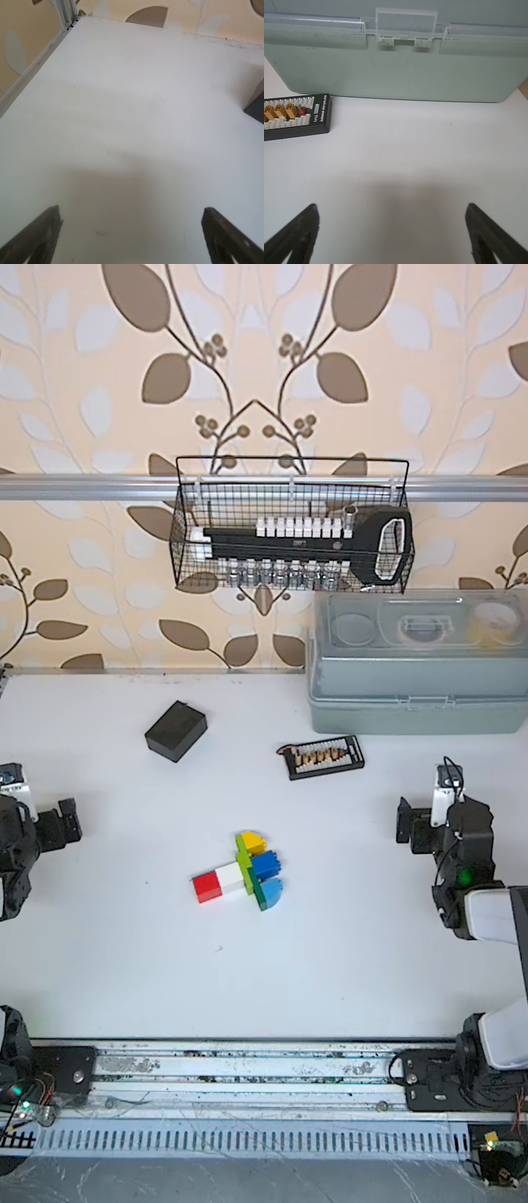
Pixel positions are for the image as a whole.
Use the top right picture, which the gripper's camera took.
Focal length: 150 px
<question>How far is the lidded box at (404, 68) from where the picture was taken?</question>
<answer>I'd estimate 20.3 cm.</answer>
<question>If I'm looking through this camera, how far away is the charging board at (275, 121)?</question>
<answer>Roughly 19.8 cm.</answer>
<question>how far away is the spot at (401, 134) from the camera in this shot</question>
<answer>22.2 cm, roughly.</answer>
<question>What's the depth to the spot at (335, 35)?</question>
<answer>16.3 cm, roughly.</answer>
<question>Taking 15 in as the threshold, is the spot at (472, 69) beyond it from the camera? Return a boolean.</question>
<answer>False</answer>
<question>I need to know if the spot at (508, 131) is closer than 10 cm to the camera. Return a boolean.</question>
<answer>False</answer>
